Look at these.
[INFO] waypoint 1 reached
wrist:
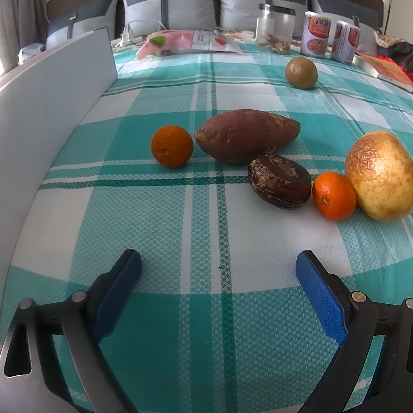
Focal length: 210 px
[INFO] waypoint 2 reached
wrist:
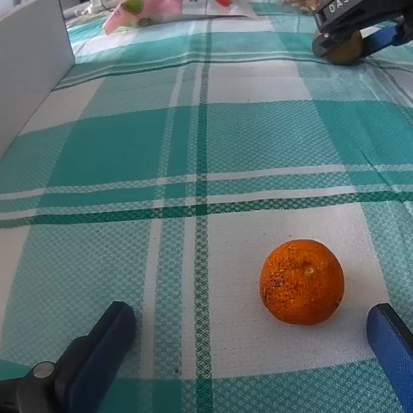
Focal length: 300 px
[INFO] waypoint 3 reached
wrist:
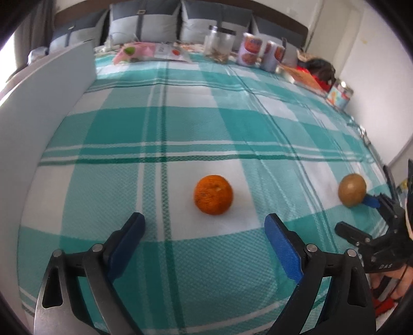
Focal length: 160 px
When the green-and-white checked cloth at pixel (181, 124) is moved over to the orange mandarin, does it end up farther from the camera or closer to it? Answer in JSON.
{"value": "closer"}
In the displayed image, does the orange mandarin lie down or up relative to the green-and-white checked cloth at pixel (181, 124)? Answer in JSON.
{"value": "down"}
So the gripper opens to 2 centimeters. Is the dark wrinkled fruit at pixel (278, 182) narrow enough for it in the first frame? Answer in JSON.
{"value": false}
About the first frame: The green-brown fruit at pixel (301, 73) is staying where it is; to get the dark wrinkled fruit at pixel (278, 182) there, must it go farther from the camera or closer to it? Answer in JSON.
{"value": "farther"}
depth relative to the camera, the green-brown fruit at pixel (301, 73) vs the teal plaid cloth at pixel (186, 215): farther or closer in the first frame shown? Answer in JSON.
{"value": "farther"}
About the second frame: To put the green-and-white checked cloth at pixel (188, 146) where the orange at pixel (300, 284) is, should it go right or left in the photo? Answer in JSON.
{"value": "right"}
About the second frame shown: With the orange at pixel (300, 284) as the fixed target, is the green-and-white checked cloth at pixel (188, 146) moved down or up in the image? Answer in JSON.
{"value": "down"}
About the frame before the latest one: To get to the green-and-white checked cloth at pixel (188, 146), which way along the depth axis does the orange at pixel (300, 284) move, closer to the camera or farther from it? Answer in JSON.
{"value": "farther"}
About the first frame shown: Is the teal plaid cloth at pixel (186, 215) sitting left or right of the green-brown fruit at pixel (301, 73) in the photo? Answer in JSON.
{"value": "left"}
